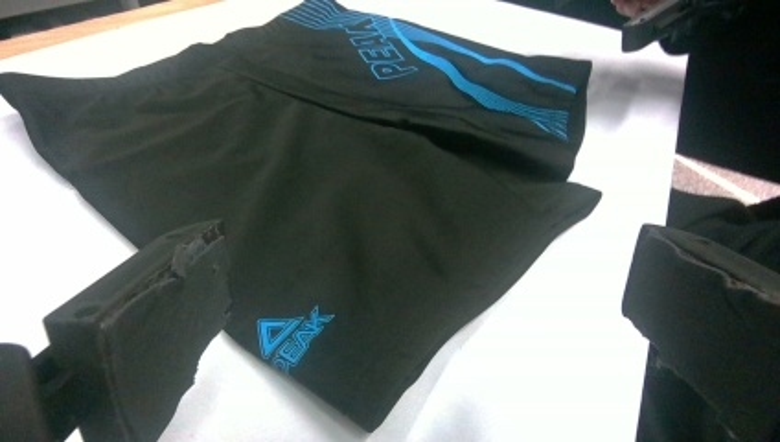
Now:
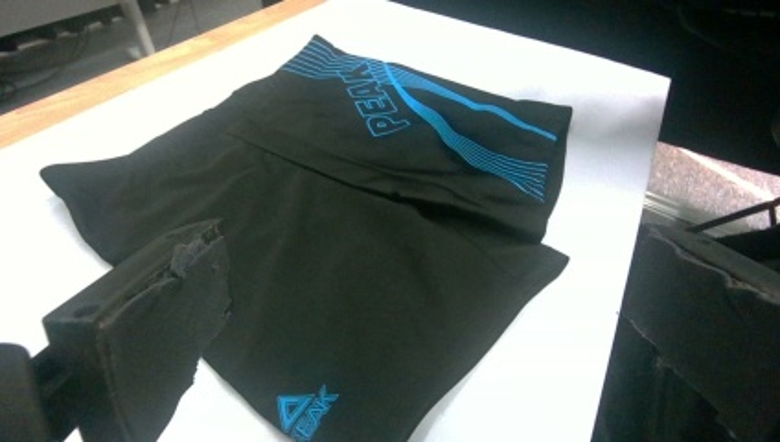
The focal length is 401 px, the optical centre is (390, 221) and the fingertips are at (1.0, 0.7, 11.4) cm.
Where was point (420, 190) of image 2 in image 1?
[432, 122]
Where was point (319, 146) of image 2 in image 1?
[318, 83]
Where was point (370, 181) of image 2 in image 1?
[376, 113]
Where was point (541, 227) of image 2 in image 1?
[568, 162]
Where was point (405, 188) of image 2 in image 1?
[415, 120]
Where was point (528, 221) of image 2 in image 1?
[553, 155]
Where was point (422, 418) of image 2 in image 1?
[439, 348]
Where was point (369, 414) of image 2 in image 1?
[372, 339]
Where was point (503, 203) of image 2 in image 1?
[523, 137]
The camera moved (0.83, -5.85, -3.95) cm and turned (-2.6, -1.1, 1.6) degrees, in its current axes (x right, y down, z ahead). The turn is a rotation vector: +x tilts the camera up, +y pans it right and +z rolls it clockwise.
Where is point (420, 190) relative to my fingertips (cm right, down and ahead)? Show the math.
Same point in image 1: (432, 122)
Lens distortion: small
Without the rotation = (432, 122) rotated by (2.6, 1.1, -1.6) degrees = (437, 101)
Disparity in y = 101 - 190 = -89 px
Pixels from centre = 101 - 221 = -120 px
Depth = (focal length · move down - pixels from centre · move ahead) / disparity = (401 · (-5.85) - (-120) · (-3.95)) / (-89) = (-2345.85 - 474) / (-89) = -2819.85 / (-89) = 31.7 cm
Right of the camera = (x - centre x) · depth / focal length = (420 - 390) · 31.7 / 401 = 2.4 cm
Down from the camera = (y - centre y) · depth / focal length = (190 - 221) · 31.7 / 401 = -2.5 cm
From the fingertips = (right, down, depth) - fingertips = (2.4, -2.5, 31.7) - (1.0, 0.7, 11.4) = (1.4, -3.2, 20.3) cm
Would the fingertips close on that exact spot? no
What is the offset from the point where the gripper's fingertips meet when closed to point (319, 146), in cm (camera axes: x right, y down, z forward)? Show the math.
Same point in image 1: (318, 83)
Lens distortion: small
Without the rotation = (318, 83) rotated by (2.6, 1.1, -1.6) degrees = (321, 65)
Disparity in y = 65 - 146 = -81 px
Pixels from centre = 65 - 221 = -156 px
Depth = (focal length · move down - pixels from centre · move ahead) / disparity = (401 · (-5.85) - (-156) · (-3.95)) / (-81) = (-2345.85 - 616.2) / (-81) = -2962.05 / (-81) = 36.6 cm
Right of the camera = (x - centre x) · depth / focal length = (319 - 390) · 36.6 / 401 = -6.5 cm
Down from the camera = (y - centre y) · depth / focal length = (146 - 221) · 36.6 / 401 = -6.8 cm
From the fingertips = (right, down, depth) - fingertips = (-6.5, -6.8, 36.6) - (1.0, 0.7, 11.4) = (-7.5, -7.5, 25.2) cm
Would the fingertips close on that exact spot? no
